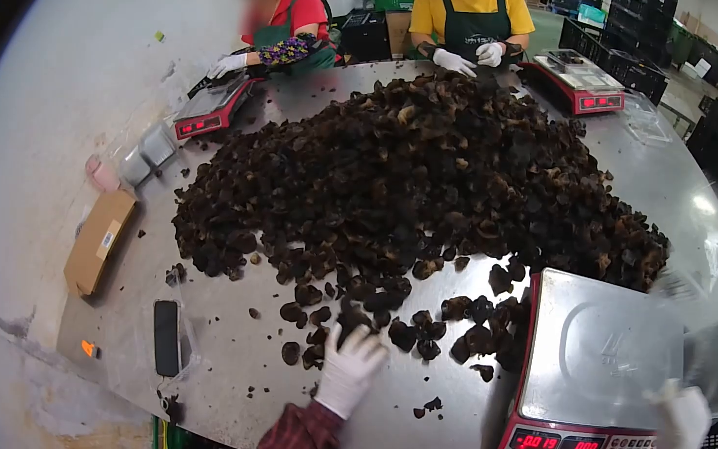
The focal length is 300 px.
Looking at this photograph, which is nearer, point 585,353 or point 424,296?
point 585,353

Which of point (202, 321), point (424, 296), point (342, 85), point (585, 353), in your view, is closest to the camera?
point (585, 353)

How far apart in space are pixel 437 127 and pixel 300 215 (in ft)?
1.072

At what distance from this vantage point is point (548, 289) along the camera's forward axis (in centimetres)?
35.7

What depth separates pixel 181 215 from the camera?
0.797 m

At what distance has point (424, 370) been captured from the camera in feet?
1.407

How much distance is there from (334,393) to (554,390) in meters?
0.308

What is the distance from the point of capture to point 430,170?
22.01 inches

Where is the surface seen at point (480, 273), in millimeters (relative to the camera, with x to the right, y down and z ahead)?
(220, 88, 511)

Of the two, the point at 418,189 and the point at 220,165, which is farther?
the point at 220,165

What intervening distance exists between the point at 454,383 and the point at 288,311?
1.054ft

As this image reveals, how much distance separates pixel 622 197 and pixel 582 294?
546mm

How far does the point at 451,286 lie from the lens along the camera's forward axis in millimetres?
507

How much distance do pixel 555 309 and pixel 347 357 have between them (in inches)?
12.35

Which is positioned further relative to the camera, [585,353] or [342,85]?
[342,85]

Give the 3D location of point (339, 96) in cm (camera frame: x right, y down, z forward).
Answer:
(-8.7, -47.9, 105.3)

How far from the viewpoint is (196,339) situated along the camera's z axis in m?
0.547

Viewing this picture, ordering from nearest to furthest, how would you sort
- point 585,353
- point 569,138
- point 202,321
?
point 585,353 < point 202,321 < point 569,138

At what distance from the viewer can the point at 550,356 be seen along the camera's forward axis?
0.303 metres

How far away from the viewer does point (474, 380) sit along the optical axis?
40.0 cm

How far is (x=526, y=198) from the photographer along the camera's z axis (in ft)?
1.617

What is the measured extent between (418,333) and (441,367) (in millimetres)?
69

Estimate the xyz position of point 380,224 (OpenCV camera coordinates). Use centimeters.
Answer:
(4.1, 0.0, 56.6)
